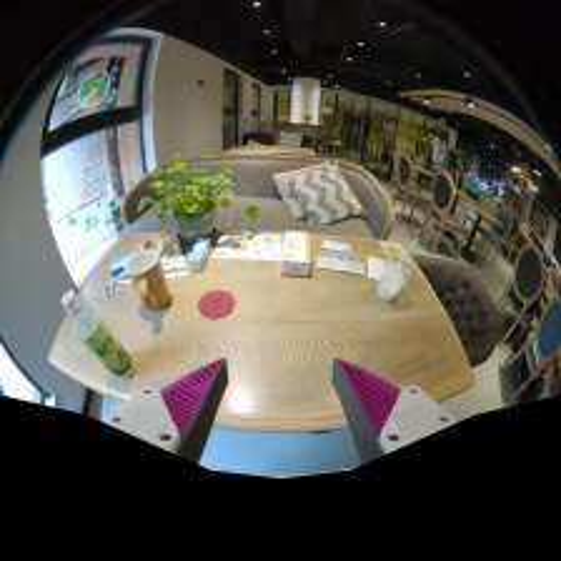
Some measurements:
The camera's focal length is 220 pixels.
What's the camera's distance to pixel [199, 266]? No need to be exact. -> Approx. 0.58 m
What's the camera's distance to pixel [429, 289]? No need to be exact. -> Approx. 0.59 m
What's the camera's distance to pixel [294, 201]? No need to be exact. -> Approx. 1.39 m
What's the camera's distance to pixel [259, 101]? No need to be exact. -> Approx. 4.18 m
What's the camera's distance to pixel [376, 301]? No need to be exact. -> Approx. 0.54 m
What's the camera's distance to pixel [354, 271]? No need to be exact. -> Approx. 0.63 m
